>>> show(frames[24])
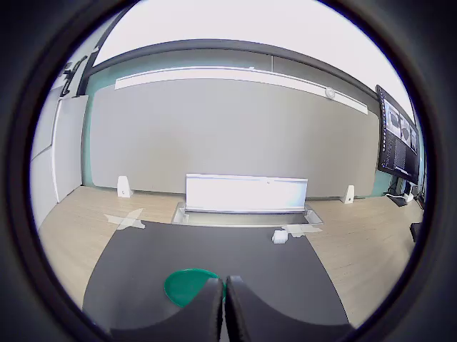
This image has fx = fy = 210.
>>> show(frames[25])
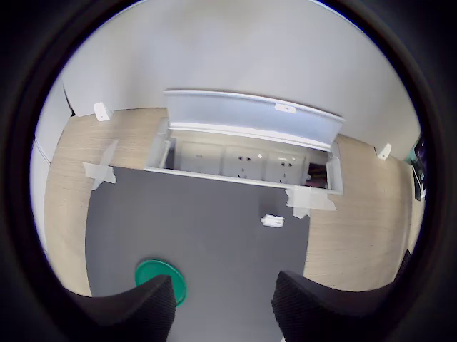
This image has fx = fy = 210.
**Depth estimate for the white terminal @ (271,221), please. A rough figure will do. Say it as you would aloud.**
Eleven inches

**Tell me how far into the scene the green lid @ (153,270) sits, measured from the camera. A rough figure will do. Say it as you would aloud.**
Ten inches

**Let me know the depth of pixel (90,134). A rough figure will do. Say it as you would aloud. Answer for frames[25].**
Fourteen inches

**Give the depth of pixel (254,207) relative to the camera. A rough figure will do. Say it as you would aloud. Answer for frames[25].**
Twelve inches

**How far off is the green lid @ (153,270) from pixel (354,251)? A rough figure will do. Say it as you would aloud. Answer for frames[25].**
Fourteen inches

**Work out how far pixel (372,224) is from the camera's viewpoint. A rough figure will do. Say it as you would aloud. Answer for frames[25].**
Eleven inches

